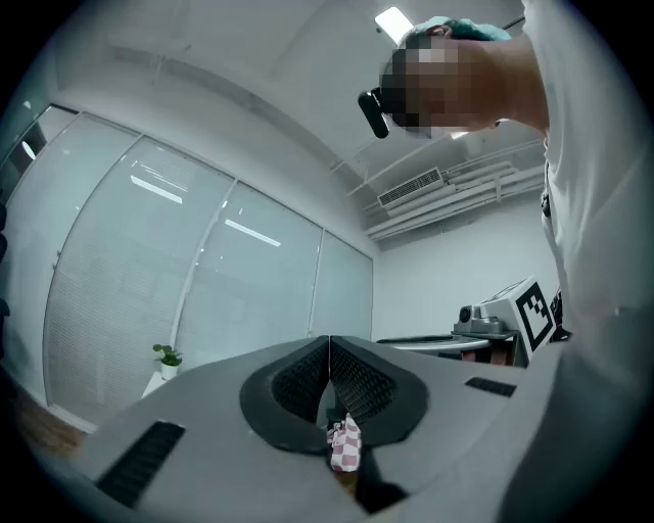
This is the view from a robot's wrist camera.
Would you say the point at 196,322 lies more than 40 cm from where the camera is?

yes

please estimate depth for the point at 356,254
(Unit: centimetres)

around 219.1 cm

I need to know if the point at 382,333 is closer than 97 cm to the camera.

no

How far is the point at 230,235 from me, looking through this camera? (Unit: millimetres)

around 1133 mm

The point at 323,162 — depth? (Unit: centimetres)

around 218.0 cm

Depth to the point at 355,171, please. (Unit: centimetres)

around 206.0 cm

